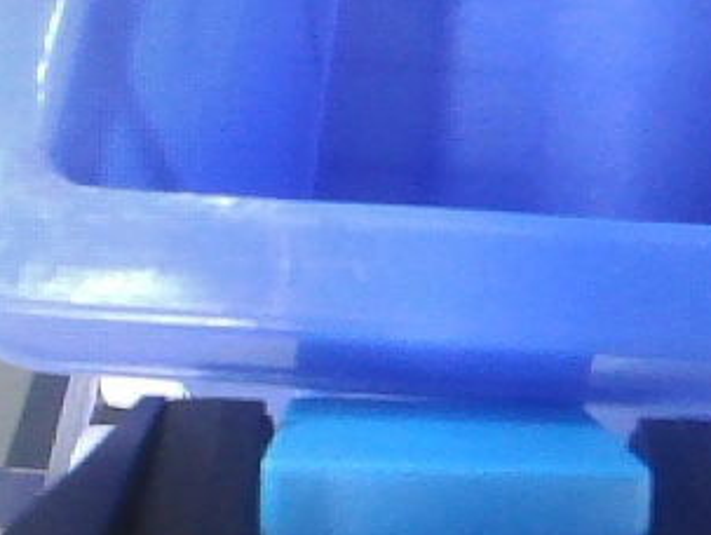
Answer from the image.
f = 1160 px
Q: distance between the spot at (475, 83) and the spot at (618, 439)?
A: 429 mm
B: 761 mm
C: 136 mm
D: 242 mm
D: 242 mm
Which is nearer to us in this shot, the spot at (475, 83) or the spot at (618, 439)?
A: the spot at (618, 439)
B: the spot at (475, 83)
A: the spot at (618, 439)
Along the viewing direction, how far away is the spot at (73, 226)?
A: 131 mm
B: 30 mm
C: 62 mm
D: 14 mm
A: 131 mm
what's the gap in depth from the spot at (177, 423) to the spot at (242, 205)
Roughly is fine.
22 mm.
Is the spot at (327, 515) nearer to the camera than the spot at (688, 210), or the other way round?
A: the spot at (688, 210)
B: the spot at (327, 515)
B: the spot at (327, 515)
How distant is the spot at (688, 210) from the spot at (73, 226)?
A: 219 mm
B: 509 mm
C: 334 mm
D: 775 mm
A: 219 mm
What's the as-the-crow-flies distance from the spot at (327, 515) to the spot at (242, 205)?
A: 20 mm
B: 44 mm
C: 4 mm
D: 9 mm
B: 44 mm
